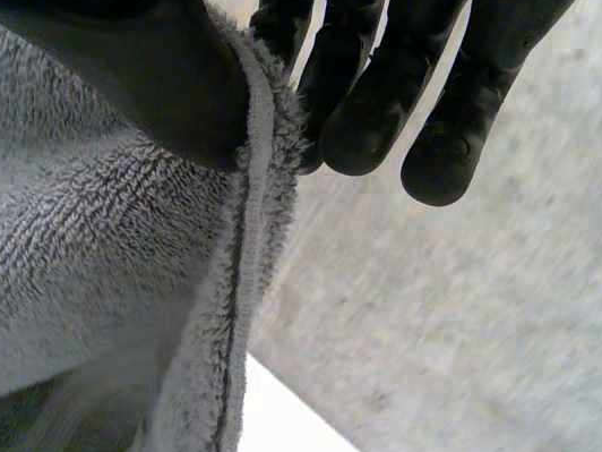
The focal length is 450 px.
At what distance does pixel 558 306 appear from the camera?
522 millimetres

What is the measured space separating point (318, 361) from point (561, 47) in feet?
1.696

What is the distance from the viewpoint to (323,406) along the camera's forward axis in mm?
628

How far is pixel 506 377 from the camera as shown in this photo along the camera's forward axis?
0.539m

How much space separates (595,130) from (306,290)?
1.373ft

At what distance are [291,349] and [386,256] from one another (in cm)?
19.5

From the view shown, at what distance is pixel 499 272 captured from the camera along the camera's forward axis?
551mm

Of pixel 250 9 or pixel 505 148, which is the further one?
pixel 250 9

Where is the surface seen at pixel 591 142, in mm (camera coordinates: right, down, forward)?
(342, -99, 521)

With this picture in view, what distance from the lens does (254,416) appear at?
544 mm

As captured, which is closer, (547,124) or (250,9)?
(547,124)

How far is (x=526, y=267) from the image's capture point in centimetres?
53.9

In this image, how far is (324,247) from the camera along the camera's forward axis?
0.648 m

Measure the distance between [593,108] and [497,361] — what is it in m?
0.323

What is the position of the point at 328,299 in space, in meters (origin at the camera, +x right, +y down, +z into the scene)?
(0.039, 0.104, 0.639)

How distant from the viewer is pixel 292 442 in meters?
0.542

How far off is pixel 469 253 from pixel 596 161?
0.587ft

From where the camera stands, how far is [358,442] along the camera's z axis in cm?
60.2

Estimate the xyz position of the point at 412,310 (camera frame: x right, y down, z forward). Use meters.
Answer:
(0.146, 0.111, 0.590)

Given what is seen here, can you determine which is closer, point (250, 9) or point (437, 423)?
point (437, 423)

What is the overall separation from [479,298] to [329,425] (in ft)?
0.867
